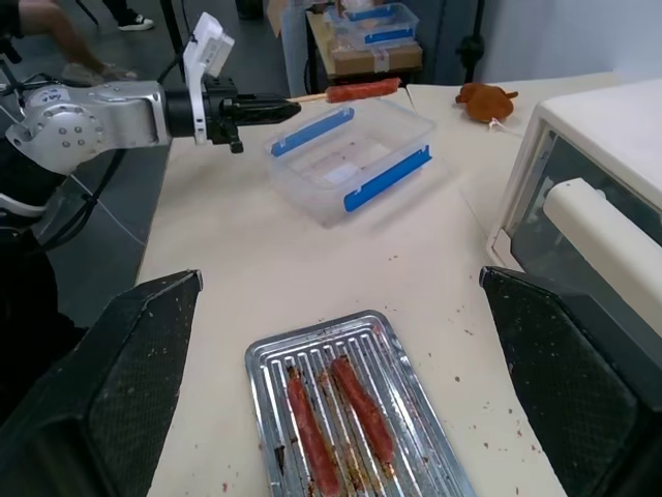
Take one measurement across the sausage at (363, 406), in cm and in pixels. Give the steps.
Actual size ≈ 9.0 cm
Edges: (338, 359), (391, 460)
Apparent size = √((391 − 338)² + (460 − 359)²) = 114 px
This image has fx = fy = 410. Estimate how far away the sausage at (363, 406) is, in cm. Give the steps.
Depth = focal length × actual size ÷ apparent size = 410 × 9.0 ÷ 114 = 32.4 cm
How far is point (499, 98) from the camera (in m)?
0.656
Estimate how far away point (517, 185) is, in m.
0.376
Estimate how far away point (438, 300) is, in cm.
42.1
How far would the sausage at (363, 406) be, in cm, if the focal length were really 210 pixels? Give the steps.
Depth = focal length × actual size ÷ apparent size = 210 × 9.0 ÷ 114 = 16.6 cm
